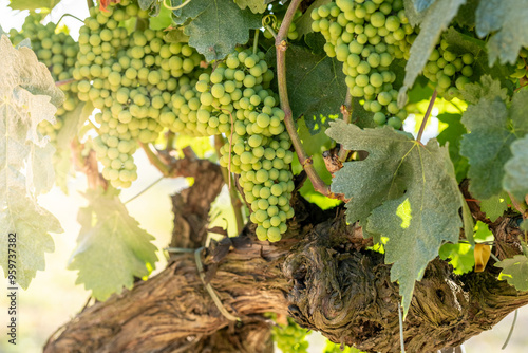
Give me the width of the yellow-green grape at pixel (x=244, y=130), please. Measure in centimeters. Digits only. 9.1
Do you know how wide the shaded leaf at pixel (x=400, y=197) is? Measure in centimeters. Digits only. 11.3
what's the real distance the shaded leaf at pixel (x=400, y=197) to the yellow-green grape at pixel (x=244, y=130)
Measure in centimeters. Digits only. 14.2
